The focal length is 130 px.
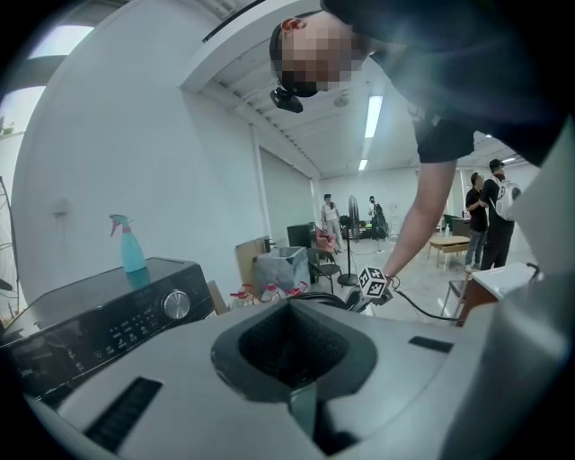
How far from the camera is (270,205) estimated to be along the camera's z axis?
2427mm

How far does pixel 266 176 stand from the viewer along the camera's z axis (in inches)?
93.58

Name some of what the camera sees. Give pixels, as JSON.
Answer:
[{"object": "blue spray bottle", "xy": [129, 247]}]

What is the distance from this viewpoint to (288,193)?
320.3 cm

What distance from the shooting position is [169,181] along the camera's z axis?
0.852m

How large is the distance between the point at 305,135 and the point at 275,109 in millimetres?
1113

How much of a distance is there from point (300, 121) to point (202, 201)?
2.316 metres

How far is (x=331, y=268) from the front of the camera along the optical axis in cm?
197.0

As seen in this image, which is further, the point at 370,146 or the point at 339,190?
the point at 339,190

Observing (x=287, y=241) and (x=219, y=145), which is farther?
(x=287, y=241)

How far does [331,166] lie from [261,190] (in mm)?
4218

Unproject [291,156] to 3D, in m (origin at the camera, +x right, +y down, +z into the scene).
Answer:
(0.197, -1.923, 3.277)

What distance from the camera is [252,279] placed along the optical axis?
159.9cm

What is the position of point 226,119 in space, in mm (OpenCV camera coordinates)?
(-733, -1432, 1373)

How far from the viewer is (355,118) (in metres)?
1.997

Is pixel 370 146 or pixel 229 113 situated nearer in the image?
pixel 229 113

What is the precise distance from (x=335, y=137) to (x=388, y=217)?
12.354 ft

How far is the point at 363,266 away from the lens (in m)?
2.554
